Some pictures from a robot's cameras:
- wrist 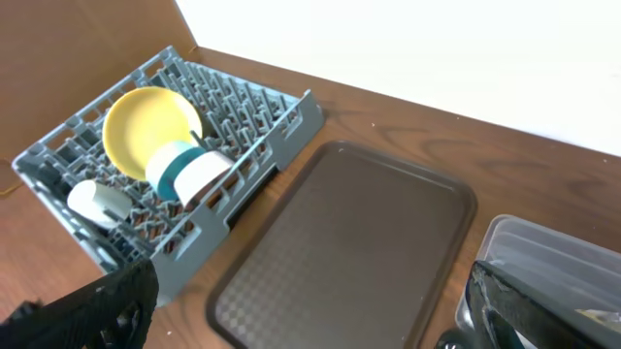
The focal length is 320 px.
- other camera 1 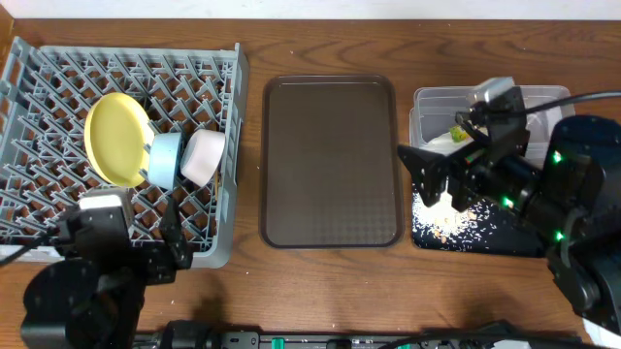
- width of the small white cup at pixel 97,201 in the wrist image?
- Looks like 69 millimetres.
